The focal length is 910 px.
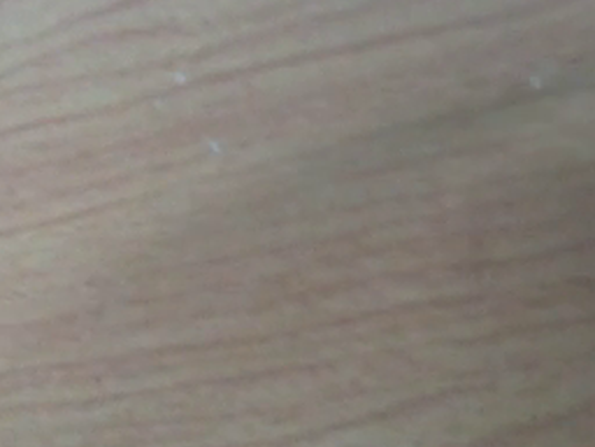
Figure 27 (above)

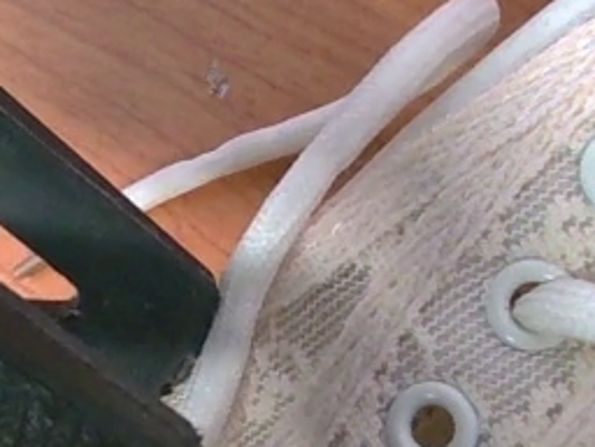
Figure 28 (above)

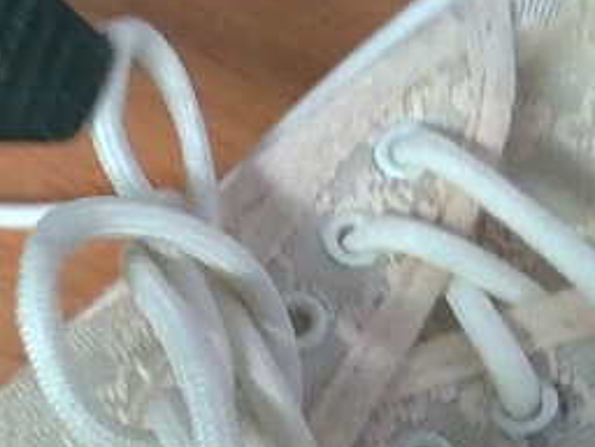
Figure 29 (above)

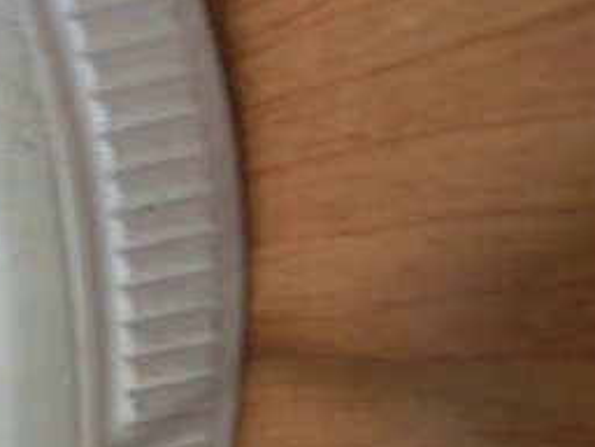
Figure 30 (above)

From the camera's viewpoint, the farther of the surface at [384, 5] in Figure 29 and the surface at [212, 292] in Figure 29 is the surface at [384, 5] in Figure 29.
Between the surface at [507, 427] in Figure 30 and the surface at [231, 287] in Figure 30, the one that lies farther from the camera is the surface at [231, 287] in Figure 30.
